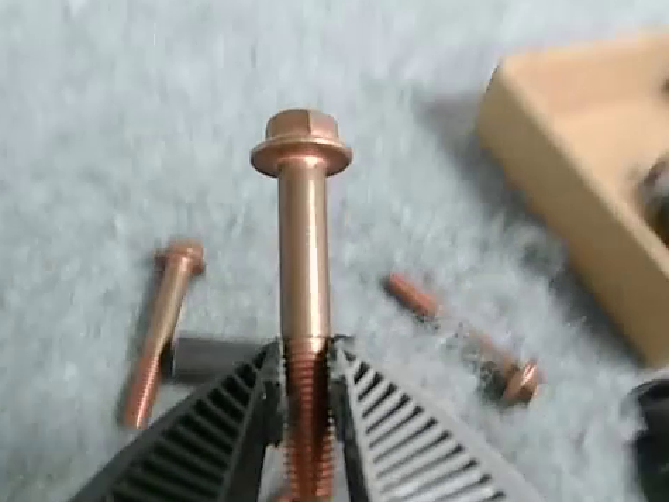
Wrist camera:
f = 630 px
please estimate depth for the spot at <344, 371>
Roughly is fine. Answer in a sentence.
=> From where the picture was taken, the spot at <344, 371> is about 12 centimeters away.
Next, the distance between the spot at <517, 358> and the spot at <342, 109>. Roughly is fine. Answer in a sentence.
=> The spot at <342, 109> lies at a distance from the spot at <517, 358> of about 15 centimeters.
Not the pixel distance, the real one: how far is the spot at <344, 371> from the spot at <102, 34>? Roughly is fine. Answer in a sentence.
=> Measured in 3D, the distance from the spot at <344, 371> to the spot at <102, 34> is 28 centimeters.
